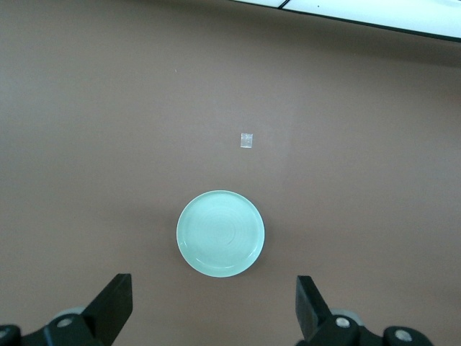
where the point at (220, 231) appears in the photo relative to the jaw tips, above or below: above
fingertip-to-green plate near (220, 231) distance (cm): 44.0
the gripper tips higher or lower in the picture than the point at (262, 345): higher
